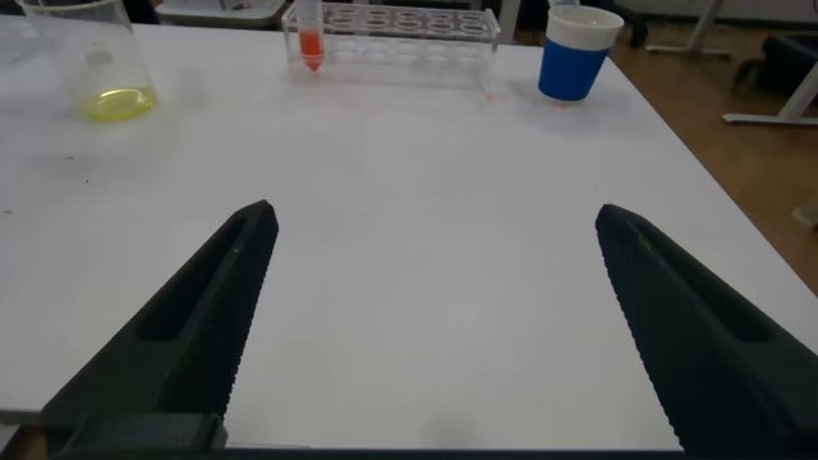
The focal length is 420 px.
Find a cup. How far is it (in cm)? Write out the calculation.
Pixel: (583, 30)
Endpoints: (543, 49), (604, 57)
Apparent span = √((604 − 543)² + (57 − 49)²) = 62 px
Actual span ≈ 6.4 cm
Distance from the camera = focal length × actual span / apparent span = 420 × 6.4 / 62 = 43.4 cm
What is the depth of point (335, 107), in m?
0.459
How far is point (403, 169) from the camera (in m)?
0.382
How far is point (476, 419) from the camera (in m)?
0.223
